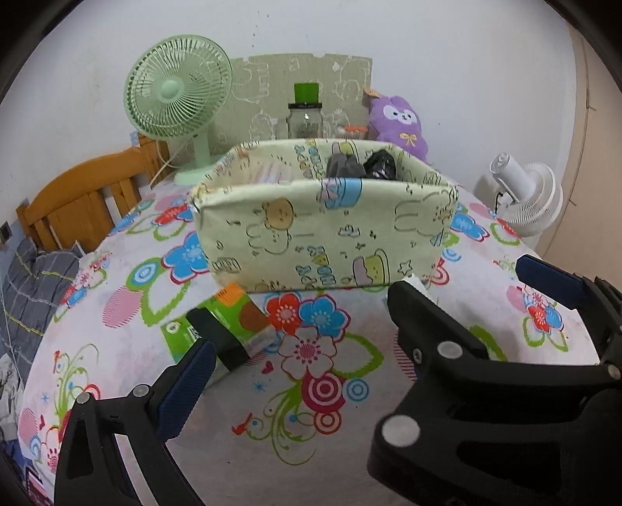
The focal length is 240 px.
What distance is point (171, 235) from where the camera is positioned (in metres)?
0.287

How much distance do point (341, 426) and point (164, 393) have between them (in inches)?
4.17

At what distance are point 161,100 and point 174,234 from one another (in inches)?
10.03

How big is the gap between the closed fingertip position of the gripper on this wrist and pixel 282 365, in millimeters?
46

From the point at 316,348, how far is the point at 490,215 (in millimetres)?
401

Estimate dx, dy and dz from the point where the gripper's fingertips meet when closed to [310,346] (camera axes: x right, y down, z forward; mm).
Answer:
(-2, 19, 38)

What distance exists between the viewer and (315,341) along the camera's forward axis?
6.76 inches

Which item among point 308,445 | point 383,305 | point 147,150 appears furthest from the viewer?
point 147,150

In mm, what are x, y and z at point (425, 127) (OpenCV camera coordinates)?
(336, -431, 560)

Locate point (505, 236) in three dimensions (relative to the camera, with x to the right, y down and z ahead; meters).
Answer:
(0.306, -0.056, 0.288)

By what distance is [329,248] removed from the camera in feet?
0.573

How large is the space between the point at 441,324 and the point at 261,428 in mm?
121

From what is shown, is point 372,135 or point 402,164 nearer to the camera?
point 402,164

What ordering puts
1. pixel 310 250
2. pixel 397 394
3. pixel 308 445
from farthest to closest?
pixel 310 250, pixel 397 394, pixel 308 445

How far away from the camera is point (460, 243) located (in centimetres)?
26.7

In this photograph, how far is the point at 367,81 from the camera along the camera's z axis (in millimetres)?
471

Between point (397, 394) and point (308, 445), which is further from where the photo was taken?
point (397, 394)

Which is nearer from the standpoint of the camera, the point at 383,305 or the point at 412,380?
the point at 412,380

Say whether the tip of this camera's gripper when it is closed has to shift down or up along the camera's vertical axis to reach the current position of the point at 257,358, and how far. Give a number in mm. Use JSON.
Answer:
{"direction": "down", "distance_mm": 27}

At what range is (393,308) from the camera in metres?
0.098

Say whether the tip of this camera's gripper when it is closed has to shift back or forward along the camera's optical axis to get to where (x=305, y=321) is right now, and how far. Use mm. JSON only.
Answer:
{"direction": "forward", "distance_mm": 56}

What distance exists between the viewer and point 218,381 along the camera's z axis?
14.5 cm

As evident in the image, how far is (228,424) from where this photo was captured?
4.83 inches

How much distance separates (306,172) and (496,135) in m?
0.813

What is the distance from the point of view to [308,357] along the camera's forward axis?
0.162 metres

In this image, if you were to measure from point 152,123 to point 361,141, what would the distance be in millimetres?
375

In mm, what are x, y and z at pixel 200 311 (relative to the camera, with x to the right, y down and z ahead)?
(-86, 30, 166)
